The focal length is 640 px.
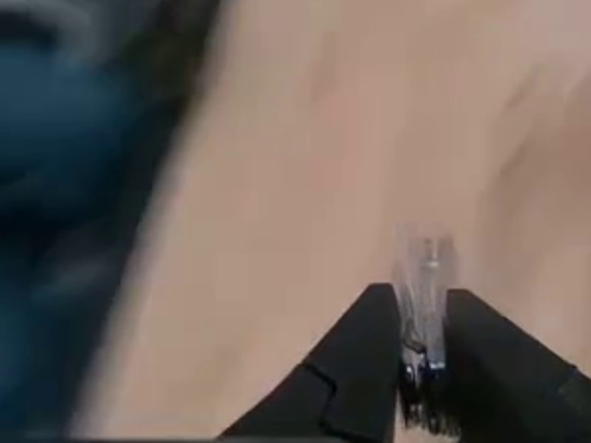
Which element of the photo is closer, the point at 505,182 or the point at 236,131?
the point at 505,182

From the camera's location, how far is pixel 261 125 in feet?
0.98

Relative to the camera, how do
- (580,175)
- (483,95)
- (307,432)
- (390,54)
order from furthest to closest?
(390,54), (483,95), (580,175), (307,432)

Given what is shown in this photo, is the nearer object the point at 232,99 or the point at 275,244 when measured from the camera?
the point at 275,244

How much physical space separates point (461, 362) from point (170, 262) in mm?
214

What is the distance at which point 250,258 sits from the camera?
10.75 inches

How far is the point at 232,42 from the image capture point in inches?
12.84

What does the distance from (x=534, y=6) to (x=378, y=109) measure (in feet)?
0.29

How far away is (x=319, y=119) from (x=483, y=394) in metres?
0.23

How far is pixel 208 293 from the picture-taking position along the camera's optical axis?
0.27 m

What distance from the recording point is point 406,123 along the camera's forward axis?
279 mm

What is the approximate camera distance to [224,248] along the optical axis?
0.913 ft

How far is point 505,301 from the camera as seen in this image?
236 mm

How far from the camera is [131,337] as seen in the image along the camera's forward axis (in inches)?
10.75

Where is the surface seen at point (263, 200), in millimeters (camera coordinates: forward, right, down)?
(283, -13, -9)

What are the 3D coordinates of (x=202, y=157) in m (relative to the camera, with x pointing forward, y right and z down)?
(0.301, -0.042, -0.030)

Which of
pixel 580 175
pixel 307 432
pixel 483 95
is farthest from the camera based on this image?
pixel 483 95

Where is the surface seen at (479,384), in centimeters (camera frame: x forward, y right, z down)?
(7.4, 2.2, 1.9)

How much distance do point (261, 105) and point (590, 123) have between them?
148 millimetres

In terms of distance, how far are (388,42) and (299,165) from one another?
0.247 feet

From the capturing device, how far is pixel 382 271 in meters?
0.26

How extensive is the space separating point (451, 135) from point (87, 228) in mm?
170

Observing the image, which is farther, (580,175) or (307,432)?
(580,175)
